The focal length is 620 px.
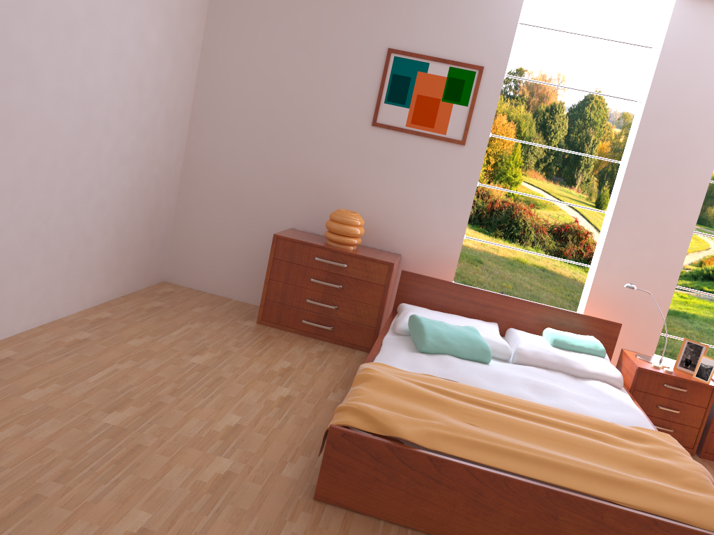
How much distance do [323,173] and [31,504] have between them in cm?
289

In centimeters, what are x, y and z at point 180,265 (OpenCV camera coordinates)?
(-132, -2, 462)

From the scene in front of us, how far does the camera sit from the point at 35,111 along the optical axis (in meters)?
2.88

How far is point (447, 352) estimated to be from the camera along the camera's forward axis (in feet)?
10.6

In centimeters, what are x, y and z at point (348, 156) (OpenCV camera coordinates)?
(-6, -77, 428)

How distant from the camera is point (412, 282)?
408 cm

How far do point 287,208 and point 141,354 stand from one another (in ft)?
5.27

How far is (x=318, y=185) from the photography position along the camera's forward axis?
14.3 ft

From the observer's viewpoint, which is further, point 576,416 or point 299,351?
point 299,351

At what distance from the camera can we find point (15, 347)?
2.98m

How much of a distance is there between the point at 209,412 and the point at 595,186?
15.1 ft

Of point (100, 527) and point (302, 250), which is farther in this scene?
point (302, 250)

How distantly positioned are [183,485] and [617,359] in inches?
122

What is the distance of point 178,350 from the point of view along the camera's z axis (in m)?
3.39

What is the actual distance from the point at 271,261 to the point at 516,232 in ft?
10.0

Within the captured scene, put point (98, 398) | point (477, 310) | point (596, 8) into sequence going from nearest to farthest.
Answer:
point (98, 398) < point (477, 310) < point (596, 8)

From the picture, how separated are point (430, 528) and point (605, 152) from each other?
15.6 feet

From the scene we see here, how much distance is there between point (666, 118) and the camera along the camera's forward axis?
12.8 feet

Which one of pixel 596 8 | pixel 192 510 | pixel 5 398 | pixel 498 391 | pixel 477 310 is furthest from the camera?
pixel 596 8

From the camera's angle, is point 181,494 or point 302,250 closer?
point 181,494

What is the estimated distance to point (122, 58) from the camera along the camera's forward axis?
11.3ft

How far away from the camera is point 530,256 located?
244 inches

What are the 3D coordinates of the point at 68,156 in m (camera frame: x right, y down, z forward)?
(-1.49, -0.57, 3.20)
